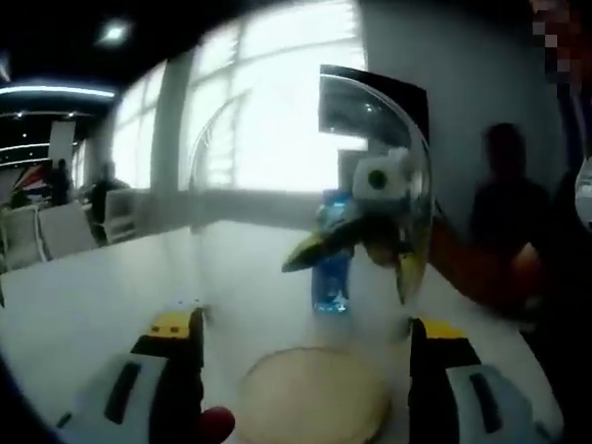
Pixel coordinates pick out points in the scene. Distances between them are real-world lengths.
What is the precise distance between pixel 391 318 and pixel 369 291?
0.364 feet

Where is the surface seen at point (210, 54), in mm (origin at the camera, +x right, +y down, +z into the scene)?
(-923, -1731, 1630)

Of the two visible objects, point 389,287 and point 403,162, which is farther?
point 389,287

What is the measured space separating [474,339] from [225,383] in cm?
37.9

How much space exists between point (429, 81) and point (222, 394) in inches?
64.49

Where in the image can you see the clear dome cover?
(313, 200)

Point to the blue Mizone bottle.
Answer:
[332,260]

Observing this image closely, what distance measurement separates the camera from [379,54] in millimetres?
1098

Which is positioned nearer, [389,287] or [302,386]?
[302,386]

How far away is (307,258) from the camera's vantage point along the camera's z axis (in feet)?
0.79

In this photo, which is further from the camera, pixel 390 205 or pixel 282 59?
pixel 282 59

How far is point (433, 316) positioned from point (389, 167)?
0.944ft

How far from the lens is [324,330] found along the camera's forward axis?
1.066 ft

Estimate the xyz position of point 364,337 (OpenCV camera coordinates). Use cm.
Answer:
(10.6, 18.2, 29.7)

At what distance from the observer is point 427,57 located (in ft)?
3.05

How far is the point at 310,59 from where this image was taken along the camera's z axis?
4.367 feet

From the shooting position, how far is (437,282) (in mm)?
436

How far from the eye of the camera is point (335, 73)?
90.0 cm

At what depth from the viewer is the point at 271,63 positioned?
56.78 inches
